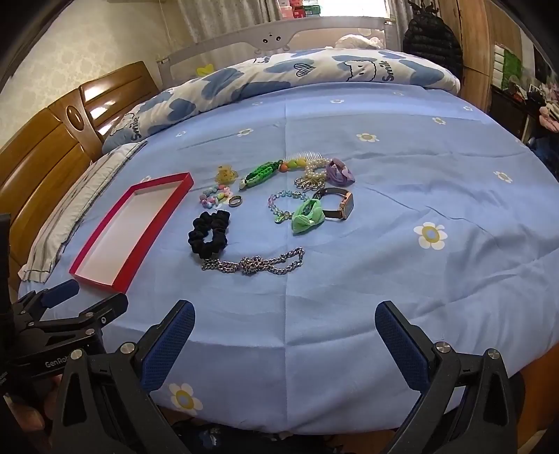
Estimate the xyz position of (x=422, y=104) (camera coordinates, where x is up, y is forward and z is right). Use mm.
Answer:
(498, 550, 510)

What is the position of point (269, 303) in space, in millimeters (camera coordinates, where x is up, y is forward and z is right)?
(-63, 207, -15)

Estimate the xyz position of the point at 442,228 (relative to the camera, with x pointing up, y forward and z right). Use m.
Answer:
(0.013, 0.217, 0.200)

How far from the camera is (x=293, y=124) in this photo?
514 mm

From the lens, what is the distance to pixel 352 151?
15.01 inches

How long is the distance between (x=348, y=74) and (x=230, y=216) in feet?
2.897

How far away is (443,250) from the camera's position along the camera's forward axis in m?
0.197

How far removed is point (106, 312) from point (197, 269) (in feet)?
0.477

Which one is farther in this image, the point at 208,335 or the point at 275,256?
the point at 275,256

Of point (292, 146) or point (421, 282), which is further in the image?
point (292, 146)

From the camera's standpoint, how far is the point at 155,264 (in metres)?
0.278

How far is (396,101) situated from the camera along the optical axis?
1.893 feet

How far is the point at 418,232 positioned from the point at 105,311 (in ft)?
1.064

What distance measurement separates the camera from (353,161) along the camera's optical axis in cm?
35.8

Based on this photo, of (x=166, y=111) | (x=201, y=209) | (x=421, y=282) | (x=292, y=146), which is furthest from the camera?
(x=166, y=111)

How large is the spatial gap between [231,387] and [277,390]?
0.141ft

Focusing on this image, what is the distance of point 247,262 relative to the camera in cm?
24.6

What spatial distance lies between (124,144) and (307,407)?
4.008ft

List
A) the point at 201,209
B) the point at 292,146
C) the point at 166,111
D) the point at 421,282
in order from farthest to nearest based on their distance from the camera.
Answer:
the point at 166,111
the point at 292,146
the point at 201,209
the point at 421,282

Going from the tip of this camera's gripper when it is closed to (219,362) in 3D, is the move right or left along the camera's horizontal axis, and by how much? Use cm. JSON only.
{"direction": "left", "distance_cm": 6.2}

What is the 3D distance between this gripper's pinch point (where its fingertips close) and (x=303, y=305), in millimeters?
75

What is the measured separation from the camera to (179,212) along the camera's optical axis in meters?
0.359

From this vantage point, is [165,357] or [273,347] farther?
[273,347]

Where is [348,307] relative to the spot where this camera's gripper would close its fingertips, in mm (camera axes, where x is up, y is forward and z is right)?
(-27, 57, 58)

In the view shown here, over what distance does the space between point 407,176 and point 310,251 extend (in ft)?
0.730

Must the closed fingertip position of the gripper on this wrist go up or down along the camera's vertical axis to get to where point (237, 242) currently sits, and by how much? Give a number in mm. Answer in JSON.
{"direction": "up", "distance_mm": 33}

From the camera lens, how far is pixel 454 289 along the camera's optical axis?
0.166 m
